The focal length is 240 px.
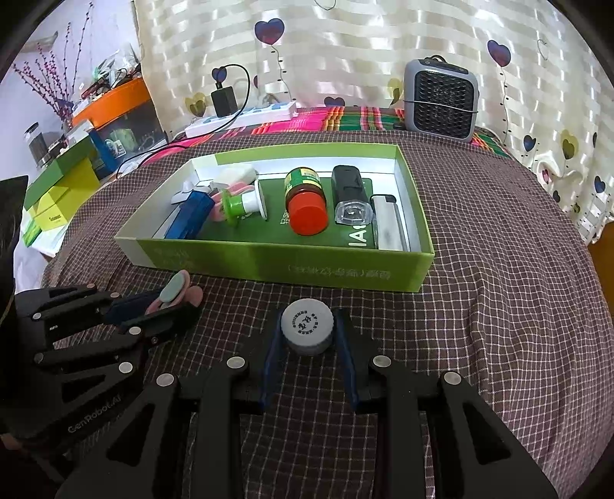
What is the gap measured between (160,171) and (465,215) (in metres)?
0.42

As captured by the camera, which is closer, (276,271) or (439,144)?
(276,271)

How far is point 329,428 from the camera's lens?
9.3cm

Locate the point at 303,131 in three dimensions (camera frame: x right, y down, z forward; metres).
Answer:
(-0.003, -0.202, 0.342)

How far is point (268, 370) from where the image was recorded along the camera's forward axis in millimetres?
76

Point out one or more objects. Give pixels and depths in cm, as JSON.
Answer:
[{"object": "small round grey-capped jar", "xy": [307, 321], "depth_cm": 11.3}, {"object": "white power strip", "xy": [242, 117], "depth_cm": 41.1}, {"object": "grey fan heater", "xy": [441, 100], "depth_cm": 24.0}]

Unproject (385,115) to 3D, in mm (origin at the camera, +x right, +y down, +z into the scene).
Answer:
(158, -283, 389)

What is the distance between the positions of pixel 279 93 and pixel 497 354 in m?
0.58

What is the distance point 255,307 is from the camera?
0.14 metres

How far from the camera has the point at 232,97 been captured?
0.41m

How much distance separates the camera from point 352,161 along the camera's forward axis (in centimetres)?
22.2

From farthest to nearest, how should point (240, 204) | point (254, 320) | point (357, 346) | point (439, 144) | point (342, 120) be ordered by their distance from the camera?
point (342, 120) > point (439, 144) > point (240, 204) > point (254, 320) > point (357, 346)

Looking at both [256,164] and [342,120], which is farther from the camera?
[342,120]

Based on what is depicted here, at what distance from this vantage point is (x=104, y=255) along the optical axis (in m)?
0.21

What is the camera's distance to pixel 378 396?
0.209ft

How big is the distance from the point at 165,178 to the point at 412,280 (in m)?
0.36

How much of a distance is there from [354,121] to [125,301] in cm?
41.8

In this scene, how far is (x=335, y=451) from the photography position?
8.4 centimetres
